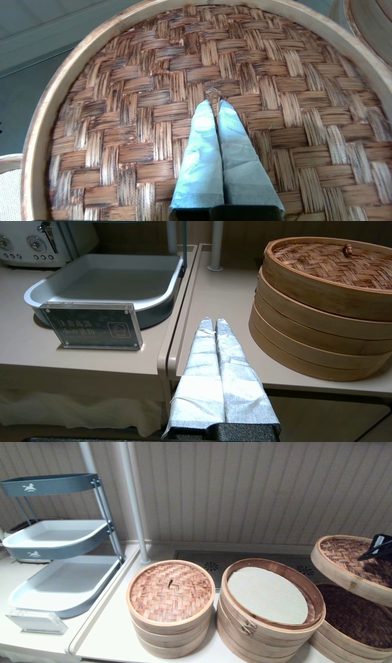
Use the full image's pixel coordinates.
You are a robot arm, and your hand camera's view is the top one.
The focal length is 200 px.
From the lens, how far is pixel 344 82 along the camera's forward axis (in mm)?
162

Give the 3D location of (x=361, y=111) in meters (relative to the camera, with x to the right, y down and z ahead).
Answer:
(0.126, 0.000, 0.150)

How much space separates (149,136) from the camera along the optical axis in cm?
15.3

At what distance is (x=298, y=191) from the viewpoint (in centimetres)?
13.1

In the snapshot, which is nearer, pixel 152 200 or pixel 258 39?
pixel 152 200

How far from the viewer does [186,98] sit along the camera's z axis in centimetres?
16.4

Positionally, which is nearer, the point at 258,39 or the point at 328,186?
the point at 328,186

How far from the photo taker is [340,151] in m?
0.139

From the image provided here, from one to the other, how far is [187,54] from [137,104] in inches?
2.58

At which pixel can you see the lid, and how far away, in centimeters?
(138, 123), 15.8 centimeters

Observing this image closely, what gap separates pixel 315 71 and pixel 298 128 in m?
0.056

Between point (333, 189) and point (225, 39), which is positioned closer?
point (333, 189)

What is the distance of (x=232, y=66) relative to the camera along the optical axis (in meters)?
0.176

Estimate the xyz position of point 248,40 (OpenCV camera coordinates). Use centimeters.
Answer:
(4.9, -6.7, 18.9)

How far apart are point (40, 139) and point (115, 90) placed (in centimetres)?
6.8

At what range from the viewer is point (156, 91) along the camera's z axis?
169mm

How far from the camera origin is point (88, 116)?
0.543 ft

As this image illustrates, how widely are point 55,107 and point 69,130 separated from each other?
0.024m
